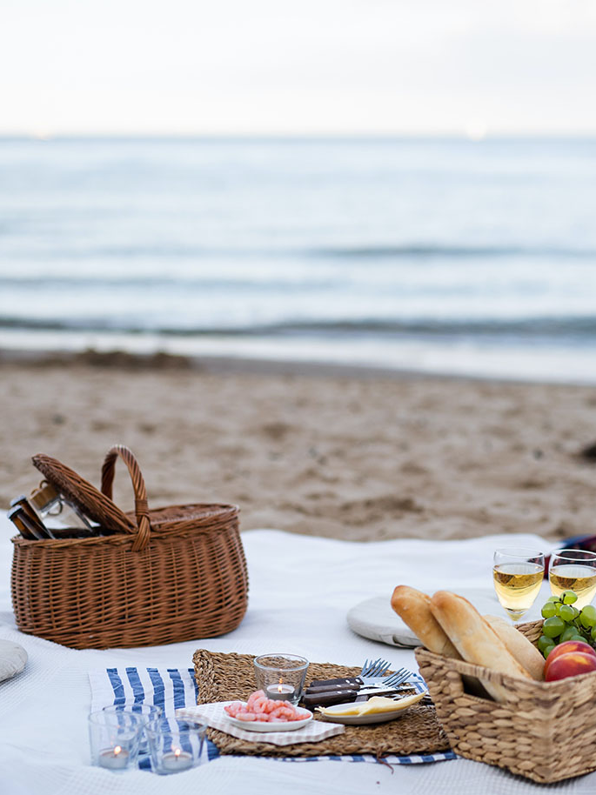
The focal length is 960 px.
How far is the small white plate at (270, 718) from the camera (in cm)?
251.6
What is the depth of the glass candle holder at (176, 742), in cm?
239.3
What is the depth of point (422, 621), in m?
2.40
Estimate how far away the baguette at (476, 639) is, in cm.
233.4
